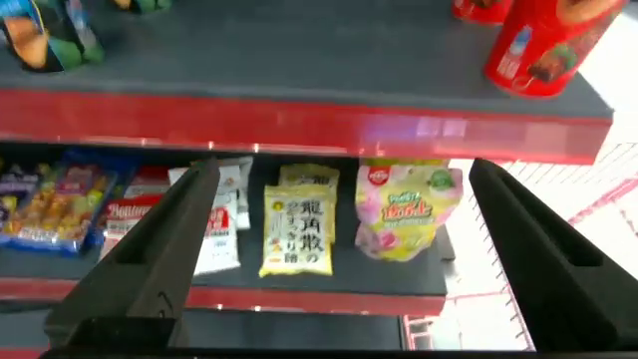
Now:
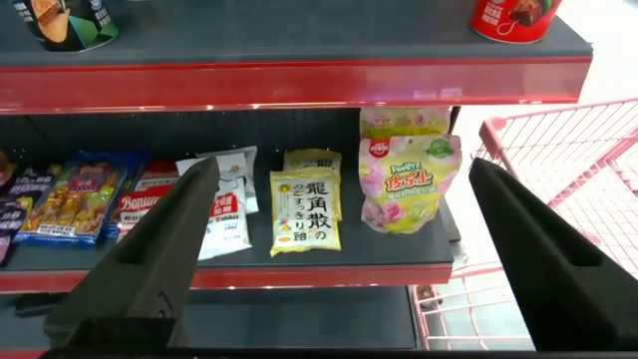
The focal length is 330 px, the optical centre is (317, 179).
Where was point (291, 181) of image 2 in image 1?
[286, 199]
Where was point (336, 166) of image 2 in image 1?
[333, 184]
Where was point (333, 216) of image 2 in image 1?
[326, 239]
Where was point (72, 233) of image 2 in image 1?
[55, 239]
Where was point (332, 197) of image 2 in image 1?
[327, 218]
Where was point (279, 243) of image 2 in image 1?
[269, 264]
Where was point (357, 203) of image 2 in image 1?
[351, 227]
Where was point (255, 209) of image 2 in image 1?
[247, 226]
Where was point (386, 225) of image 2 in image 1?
[380, 252]
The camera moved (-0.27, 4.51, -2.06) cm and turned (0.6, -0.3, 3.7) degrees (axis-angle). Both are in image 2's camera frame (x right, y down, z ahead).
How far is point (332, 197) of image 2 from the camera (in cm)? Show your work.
Same point in image 1: (327, 218)
Lens distortion: small
With the camera's turn undone = (327, 218) rotated by (-0.6, 0.3, -3.7) degrees = (331, 221)
Disparity in y = 221 - 197 = 24 px
Pixels from centre = 221 - 179 = 42 px
Depth = (focal length * move down - pixels from centre * move ahead) / disparity = (330 * 4.51 - 42 * (-2.06)) / 24 = (1488.3 - (-86.52)) / 24 = 1574.82 / 24 = 65.6 cm
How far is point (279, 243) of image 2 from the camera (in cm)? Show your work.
Same point in image 1: (269, 264)
Lens distortion: small
With the camera's turn undone = (269, 264) rotated by (-0.6, 0.3, -3.7) degrees = (276, 271)
Disparity in y = 271 - 243 = 28 px
Pixels from centre = 271 - 179 = 92 px
Depth = (focal length * move down - pixels from centre * move ahead) / disparity = (330 * 4.51 - 92 * (-2.06)) / 28 = (1488.3 - (-189.52)) / 28 = 1677.82 / 28 = 59.9 cm
